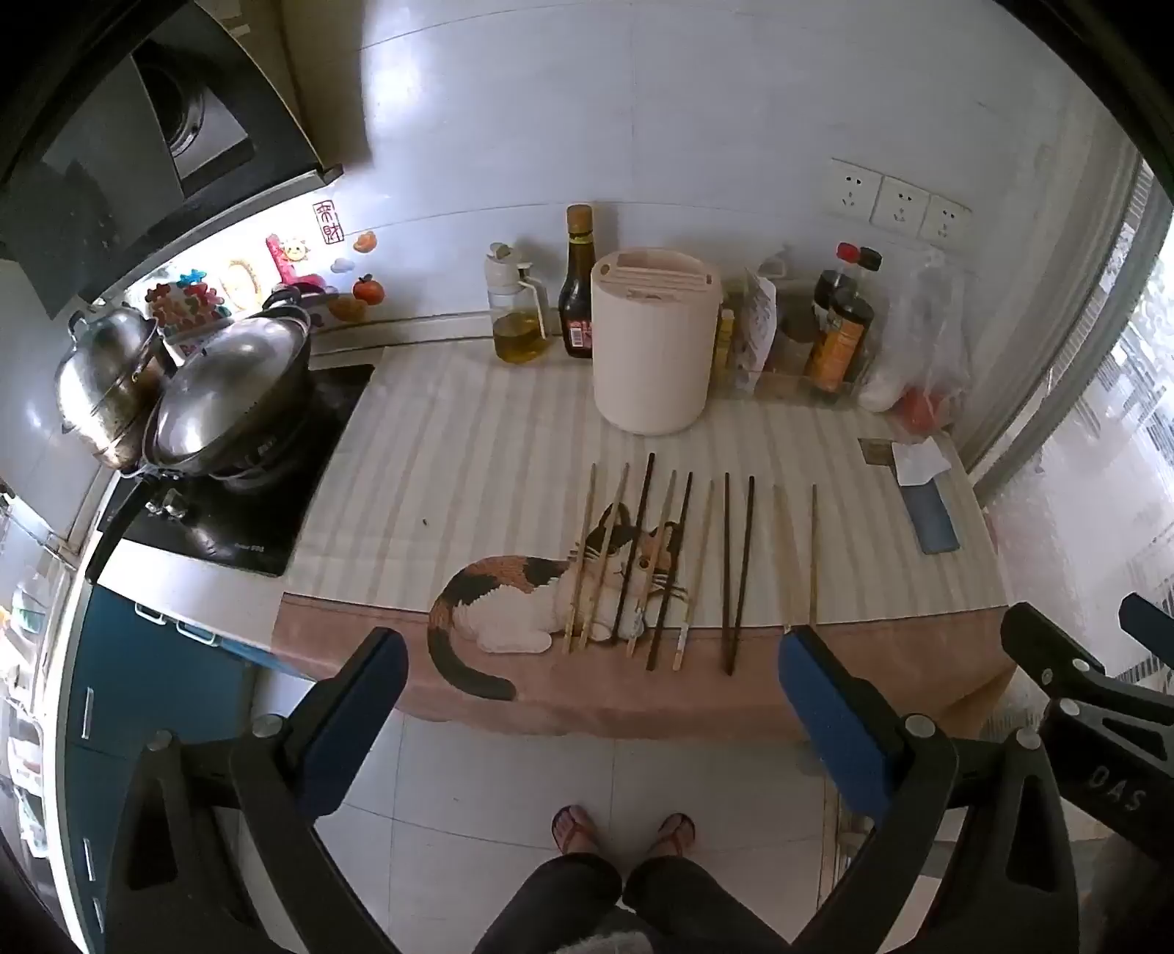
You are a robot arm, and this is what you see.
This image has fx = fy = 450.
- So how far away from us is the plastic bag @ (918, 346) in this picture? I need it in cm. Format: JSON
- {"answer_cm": 46.2}
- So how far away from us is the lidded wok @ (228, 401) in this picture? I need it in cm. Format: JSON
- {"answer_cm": 45.7}
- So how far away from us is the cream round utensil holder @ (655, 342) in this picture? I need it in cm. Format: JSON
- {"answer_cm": 44.7}
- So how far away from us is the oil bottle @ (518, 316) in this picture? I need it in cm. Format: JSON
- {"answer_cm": 59.5}
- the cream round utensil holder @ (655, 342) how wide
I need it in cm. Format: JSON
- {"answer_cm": 13.9}
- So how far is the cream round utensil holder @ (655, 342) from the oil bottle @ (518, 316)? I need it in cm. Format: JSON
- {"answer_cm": 24.5}
